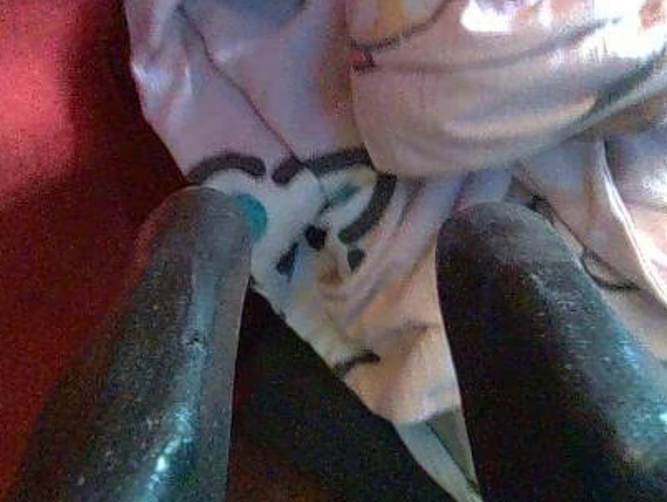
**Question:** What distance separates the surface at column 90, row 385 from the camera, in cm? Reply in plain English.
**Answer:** The surface at column 90, row 385 appears at a camera distance of 6.2 cm.

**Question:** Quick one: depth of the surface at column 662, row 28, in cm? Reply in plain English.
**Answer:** The z-distance from the camera to the surface at column 662, row 28 is 22.2 cm.

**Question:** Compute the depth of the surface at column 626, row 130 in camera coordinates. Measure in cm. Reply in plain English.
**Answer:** Relative to the camera, the surface at column 626, row 130 sits at a depth of 25.4 cm.

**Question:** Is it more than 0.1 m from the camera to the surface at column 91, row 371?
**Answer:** no

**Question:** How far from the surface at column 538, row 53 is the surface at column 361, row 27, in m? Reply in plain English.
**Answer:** From the surface at column 361, row 27 to the surface at column 538, row 53 it is 0.069 m.

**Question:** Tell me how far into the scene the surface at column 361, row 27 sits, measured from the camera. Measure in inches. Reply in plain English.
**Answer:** From the viewpoint of this photo, the surface at column 361, row 27 is 9.7 in away.

